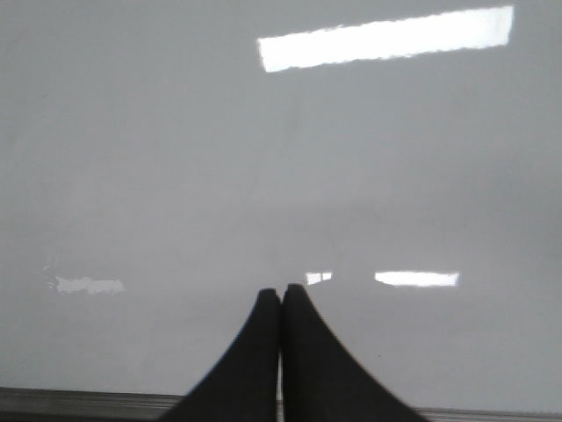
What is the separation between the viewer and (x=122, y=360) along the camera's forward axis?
0.346 m

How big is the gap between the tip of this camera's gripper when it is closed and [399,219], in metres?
0.217

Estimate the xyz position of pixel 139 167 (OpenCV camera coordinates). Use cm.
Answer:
(-11.9, -2.8, 35.2)

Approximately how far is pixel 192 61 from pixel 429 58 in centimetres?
18.3

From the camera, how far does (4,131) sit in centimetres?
37.4

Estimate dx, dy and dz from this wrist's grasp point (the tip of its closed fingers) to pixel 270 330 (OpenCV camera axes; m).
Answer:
(-0.004, -0.005, -0.027)

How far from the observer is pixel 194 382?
33.6cm

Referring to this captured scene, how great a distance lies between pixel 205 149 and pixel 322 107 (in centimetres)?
9.9

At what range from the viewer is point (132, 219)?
351 millimetres

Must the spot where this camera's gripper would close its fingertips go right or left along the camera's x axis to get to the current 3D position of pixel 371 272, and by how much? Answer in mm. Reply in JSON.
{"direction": "right", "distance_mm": 64}

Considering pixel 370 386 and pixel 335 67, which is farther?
pixel 335 67

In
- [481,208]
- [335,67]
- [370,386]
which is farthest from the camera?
[335,67]

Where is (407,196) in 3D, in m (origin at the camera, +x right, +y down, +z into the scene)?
(0.090, -0.004, 0.316)

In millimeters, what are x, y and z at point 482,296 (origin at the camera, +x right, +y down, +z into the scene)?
(139, 66, 304)

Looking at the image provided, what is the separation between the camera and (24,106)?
0.372m

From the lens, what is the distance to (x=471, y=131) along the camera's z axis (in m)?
0.311

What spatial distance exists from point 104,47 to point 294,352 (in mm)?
354

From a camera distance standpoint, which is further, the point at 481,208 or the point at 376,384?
the point at 481,208

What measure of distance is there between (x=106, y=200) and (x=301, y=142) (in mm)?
167

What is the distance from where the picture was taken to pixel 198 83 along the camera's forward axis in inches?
13.65

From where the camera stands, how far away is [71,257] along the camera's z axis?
358 millimetres

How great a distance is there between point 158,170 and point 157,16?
0.126 metres

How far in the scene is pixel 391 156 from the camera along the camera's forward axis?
0.320 metres

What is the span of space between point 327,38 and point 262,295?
0.271 metres

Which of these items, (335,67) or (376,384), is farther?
(335,67)

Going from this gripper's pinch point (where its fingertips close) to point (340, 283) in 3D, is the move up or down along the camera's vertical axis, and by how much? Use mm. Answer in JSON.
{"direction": "down", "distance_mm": 29}

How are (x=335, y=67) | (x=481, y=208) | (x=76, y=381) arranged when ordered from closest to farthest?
(x=481, y=208) → (x=335, y=67) → (x=76, y=381)
